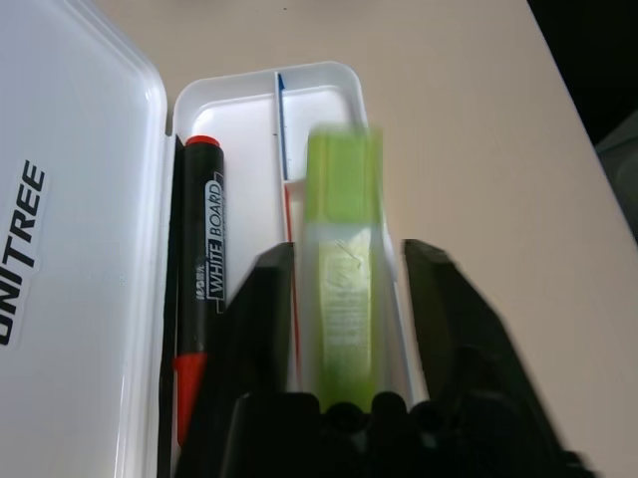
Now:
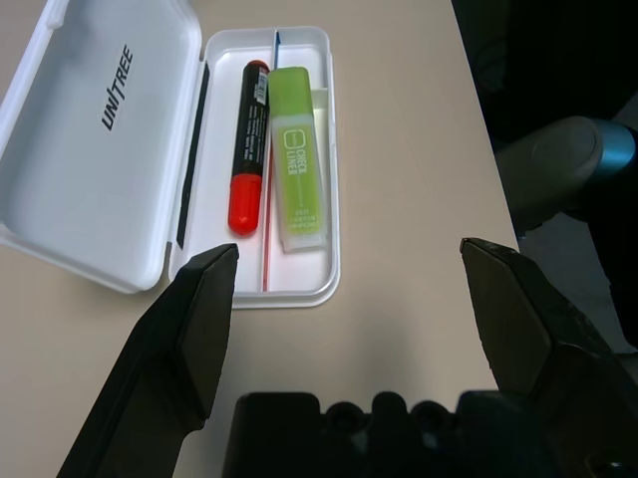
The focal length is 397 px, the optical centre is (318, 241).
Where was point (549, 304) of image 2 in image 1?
on the gripper
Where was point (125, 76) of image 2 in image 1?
[31, 221]
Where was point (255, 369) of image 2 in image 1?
out of view
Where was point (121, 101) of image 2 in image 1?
[26, 273]
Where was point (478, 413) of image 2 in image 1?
on the gripper
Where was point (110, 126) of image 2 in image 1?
[6, 338]
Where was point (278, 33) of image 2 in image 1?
[280, 75]
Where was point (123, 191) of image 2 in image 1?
[46, 445]
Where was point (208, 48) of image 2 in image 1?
[178, 109]
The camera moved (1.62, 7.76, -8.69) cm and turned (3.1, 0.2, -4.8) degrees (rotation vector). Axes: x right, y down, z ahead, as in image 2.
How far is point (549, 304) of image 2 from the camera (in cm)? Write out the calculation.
Match in image 1: it moves with the camera, so can't triangulate
Depth by eye ≈ 8.4 cm
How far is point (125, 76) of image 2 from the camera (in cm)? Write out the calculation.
Match in image 1: (31, 221)
Lens distortion: small
Corrected for the turn = (31, 221) rotated by (-3.1, -0.2, 4.8) degrees = (32, 218)
Parallax in y = 218 - 76 = 142 px
Pixels from centre = 218 - 241 = -23 px
Depth = (focal length × move down - pixels from centre × move ahead) / parallax = (397 × 7.76 - (-23) × (-8.69)) / 142 = (3080.72 - 199.87) / 142 = 2880.85 / 142 = 20.3 cm
